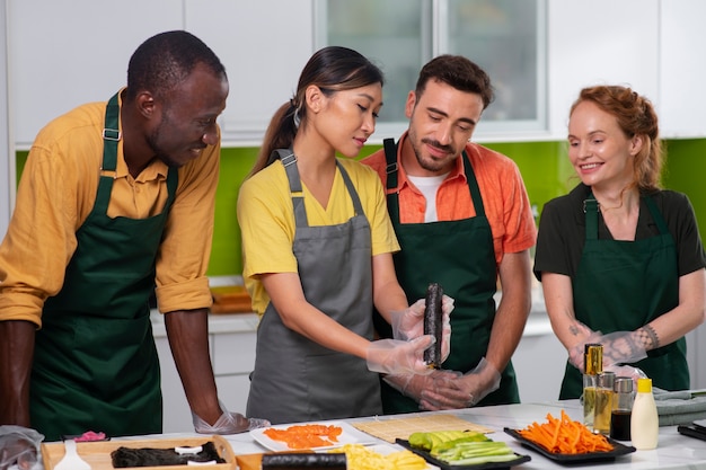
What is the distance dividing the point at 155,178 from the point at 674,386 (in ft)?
5.14

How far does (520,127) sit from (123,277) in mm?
2554

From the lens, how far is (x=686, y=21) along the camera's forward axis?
4863 mm

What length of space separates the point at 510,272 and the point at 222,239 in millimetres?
2061

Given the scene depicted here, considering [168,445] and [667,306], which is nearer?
[168,445]

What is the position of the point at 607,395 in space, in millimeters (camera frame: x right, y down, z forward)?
(580, 365, 2406)

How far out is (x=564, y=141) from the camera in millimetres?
5062

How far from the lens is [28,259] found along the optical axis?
7.94ft

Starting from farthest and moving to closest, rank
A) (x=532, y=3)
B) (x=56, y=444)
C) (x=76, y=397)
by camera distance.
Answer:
(x=532, y=3) > (x=76, y=397) > (x=56, y=444)

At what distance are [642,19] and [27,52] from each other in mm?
2691

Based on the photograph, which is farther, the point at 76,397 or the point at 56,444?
the point at 76,397

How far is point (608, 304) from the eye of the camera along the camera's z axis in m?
2.96

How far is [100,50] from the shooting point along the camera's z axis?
407 cm

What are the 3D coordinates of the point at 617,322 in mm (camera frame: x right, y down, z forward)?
(742, 247, 2963)

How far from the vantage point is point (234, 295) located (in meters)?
4.34

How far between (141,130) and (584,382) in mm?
1196

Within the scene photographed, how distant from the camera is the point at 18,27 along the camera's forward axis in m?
3.96

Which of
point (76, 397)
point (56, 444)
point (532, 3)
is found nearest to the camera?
point (56, 444)

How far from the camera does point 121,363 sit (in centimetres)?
268

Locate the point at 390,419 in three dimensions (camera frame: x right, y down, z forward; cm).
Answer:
(9, 45, 255)

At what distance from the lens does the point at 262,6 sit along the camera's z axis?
4.27m

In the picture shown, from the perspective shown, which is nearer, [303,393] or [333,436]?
[333,436]

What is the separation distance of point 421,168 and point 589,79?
1945 mm
